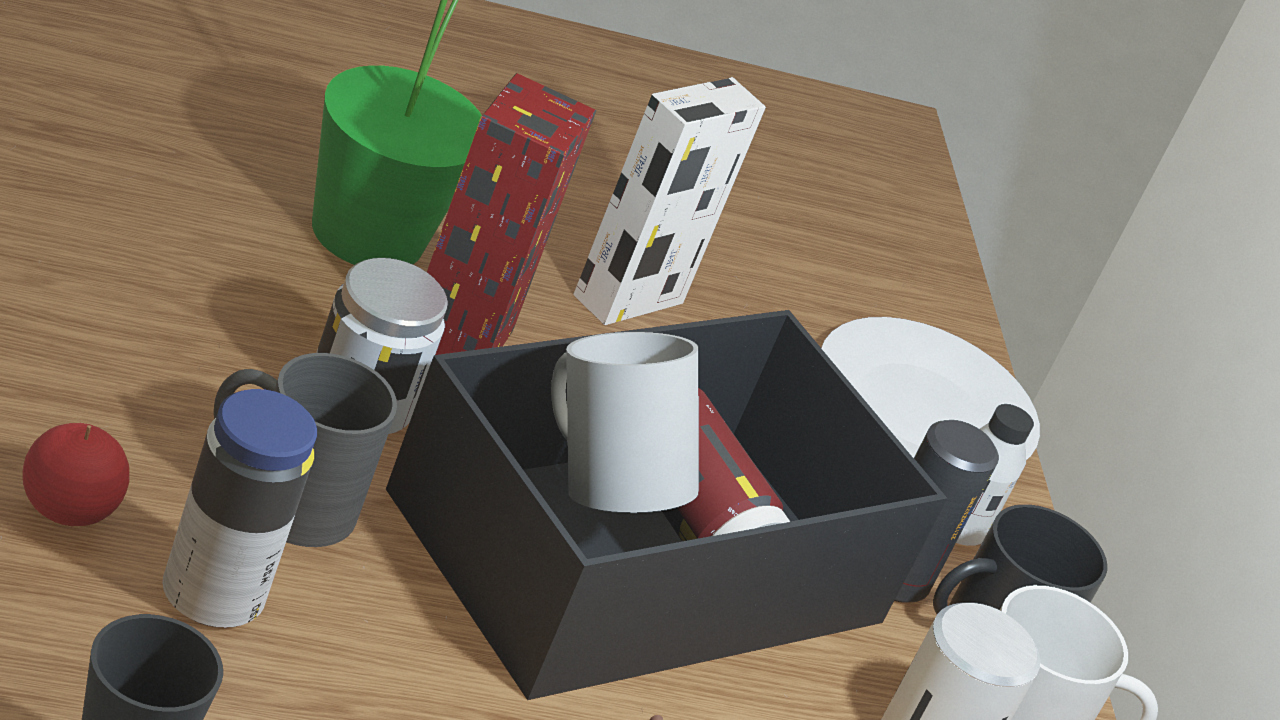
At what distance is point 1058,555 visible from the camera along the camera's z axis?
2000 millimetres

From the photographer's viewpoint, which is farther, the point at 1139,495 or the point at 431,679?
the point at 1139,495

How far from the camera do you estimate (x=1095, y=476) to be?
2630mm

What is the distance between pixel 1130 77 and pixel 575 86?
188.2 cm

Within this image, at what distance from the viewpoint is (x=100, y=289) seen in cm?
196.8

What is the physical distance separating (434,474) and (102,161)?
0.420 metres

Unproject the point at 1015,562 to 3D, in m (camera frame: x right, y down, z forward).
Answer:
(0.258, 0.139, 1.925)

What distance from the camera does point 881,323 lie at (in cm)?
222.2

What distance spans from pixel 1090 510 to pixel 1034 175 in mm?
1220

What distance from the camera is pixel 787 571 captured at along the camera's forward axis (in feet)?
6.059

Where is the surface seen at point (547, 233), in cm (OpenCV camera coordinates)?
(-6.7, -9.1, 201.7)

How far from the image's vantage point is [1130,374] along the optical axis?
260.1 centimetres

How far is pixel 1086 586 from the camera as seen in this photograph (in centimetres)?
193.0

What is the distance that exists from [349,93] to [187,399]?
283mm

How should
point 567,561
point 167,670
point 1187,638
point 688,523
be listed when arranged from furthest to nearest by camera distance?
point 1187,638 > point 688,523 > point 567,561 > point 167,670

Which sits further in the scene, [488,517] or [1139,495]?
[1139,495]

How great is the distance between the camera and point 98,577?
1.747m
